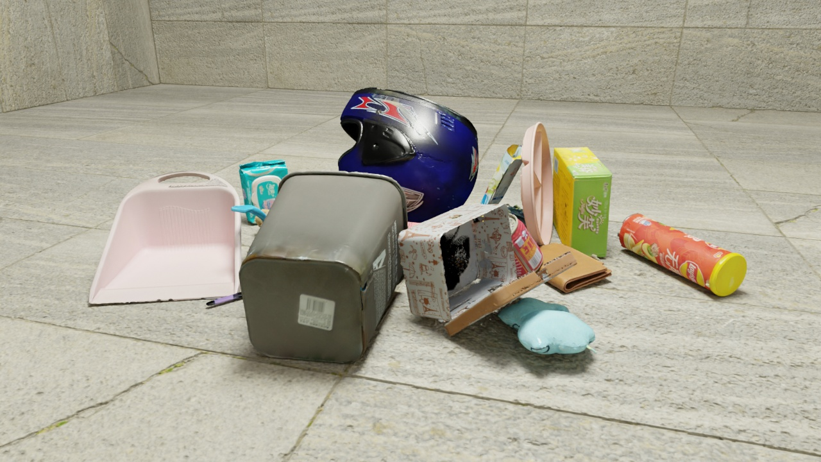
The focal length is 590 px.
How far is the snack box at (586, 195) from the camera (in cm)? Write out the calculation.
Opposite edges: (586, 147), (586, 254)
True size across the line of sight ~ 20.3 cm
Apparent size = 254 - 147 = 107 px
Depth = focal length * true size / apparent size = 590 * 20.3 / 107 = 111.9 cm
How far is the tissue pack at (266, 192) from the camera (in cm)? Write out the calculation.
Opposite edges: (255, 161), (255, 224)
True size across the line of sight ~ 12.8 cm
Apparent size = 224 - 161 = 63 px
Depth = focal length * true size / apparent size = 590 * 12.8 / 63 = 119.9 cm
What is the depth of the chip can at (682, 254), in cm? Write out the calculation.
Opposite edges: (620, 231), (743, 280)
True size across the line of sight ~ 22.4 cm
Apparent size = sqrt((743 - 620)**2 + (280 - 231)**2) = 132 px
Depth = focal length * true size / apparent size = 590 * 22.4 / 132 = 100.1 cm
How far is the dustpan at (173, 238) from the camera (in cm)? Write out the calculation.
Opposite edges: (98, 263), (240, 263)
True size across the line of sight ~ 23.7 cm
Apparent size = 240 - 98 = 142 px
Depth = focal length * true size / apparent size = 590 * 23.7 / 142 = 98.5 cm
